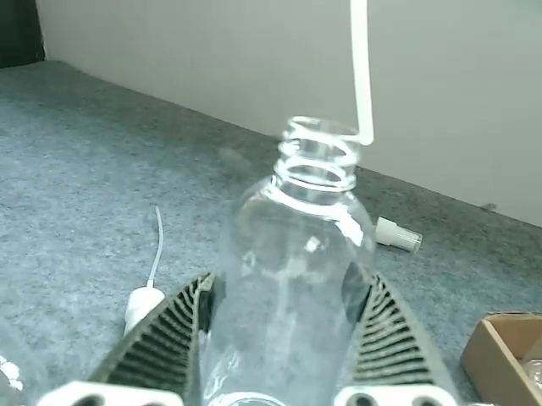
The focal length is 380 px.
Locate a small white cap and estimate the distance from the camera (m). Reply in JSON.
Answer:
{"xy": [397, 232], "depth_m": 0.340}

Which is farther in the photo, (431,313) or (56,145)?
(56,145)

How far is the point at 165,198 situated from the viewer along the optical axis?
1.207ft

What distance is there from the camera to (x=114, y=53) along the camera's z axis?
0.595 metres

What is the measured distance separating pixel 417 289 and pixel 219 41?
388 mm

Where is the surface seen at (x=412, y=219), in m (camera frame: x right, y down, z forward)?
(0.135, 0.016, 0.392)

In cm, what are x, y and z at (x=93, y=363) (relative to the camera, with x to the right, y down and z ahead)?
(-10.7, 9.2, 21.9)

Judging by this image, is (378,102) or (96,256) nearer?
(96,256)

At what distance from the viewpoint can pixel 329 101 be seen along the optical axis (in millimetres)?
465

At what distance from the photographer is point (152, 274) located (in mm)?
276

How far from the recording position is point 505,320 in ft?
0.781

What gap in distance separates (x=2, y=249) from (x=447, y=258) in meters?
0.364

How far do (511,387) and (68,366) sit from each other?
0.803 ft

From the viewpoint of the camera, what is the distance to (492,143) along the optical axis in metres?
0.401

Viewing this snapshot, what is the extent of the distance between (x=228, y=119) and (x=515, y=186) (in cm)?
36.8

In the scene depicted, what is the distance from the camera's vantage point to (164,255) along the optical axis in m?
0.301

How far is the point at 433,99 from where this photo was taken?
40.9 cm

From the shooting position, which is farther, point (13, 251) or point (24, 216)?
point (24, 216)
